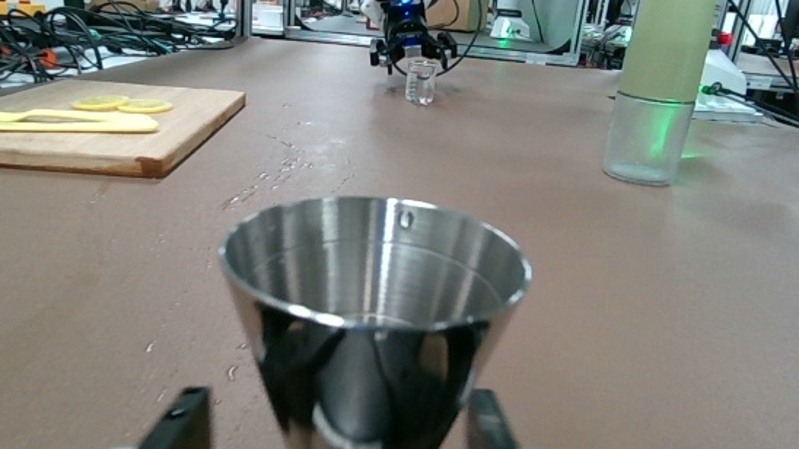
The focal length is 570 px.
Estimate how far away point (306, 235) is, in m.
0.096
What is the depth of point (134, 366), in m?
0.233
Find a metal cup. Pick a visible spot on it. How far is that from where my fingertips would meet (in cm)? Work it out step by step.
Where the fingertips would meet: at (339, 409), depth ~ 16.4 cm
Metal cup: at (375, 305), depth ~ 9.7 cm
Forward = object depth - fingertip depth = 9.7 - 16.4 = -6.7 cm
Right of the fingertips ~ 1.0 cm
Down from the fingertips ~ -4.3 cm
Straight-line distance = sqrt(forward**2 + right**2 + down**2) = sqrt((-6.7)**2 + 1.0**2 + (-4.3)**2) = 8.0 cm
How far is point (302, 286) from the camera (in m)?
0.093
